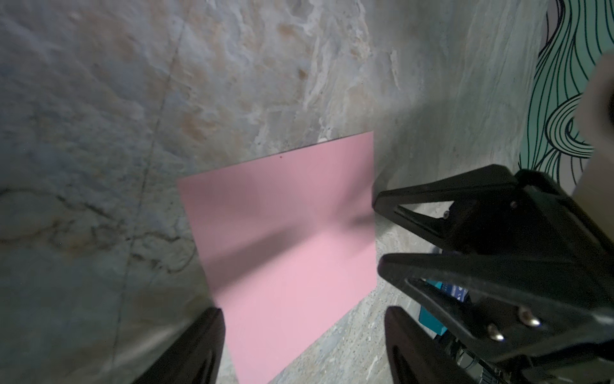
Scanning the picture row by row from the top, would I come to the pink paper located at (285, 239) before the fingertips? Yes.
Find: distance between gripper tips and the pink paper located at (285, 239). Approximately 1.4 inches.
